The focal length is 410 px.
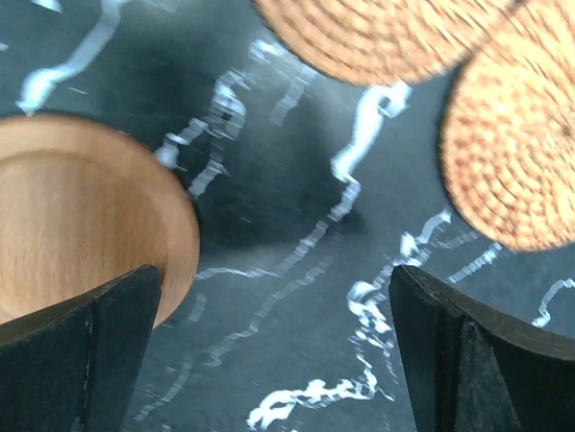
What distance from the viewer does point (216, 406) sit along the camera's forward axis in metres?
0.192

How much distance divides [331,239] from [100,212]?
8.6 cm

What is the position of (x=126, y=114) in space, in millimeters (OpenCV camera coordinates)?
(-53, -33, 135)

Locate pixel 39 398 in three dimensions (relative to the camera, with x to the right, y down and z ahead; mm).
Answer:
(-46, 34, 76)

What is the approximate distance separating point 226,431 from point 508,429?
162 mm

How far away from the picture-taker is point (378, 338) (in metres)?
0.193

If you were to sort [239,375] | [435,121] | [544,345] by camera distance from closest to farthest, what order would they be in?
[544,345] → [435,121] → [239,375]

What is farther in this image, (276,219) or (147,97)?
(276,219)

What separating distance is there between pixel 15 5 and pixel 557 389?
0.516ft

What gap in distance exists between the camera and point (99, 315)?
100 mm

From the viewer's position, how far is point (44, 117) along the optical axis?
0.131 m

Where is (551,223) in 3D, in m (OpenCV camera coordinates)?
(0.116, 0.003, 0.176)

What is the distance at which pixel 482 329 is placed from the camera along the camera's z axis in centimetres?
8.3

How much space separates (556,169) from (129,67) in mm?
167

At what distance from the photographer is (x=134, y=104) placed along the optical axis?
135 mm

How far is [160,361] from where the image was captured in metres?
0.176

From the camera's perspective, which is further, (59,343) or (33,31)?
(33,31)

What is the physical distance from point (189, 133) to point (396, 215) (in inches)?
3.44

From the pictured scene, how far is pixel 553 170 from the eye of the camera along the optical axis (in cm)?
16.6

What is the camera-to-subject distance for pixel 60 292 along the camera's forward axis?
0.482 ft

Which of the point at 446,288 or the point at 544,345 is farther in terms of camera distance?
the point at 446,288

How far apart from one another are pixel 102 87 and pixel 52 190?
1.47 inches

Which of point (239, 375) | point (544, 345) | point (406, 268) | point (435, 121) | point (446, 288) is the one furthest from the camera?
point (239, 375)
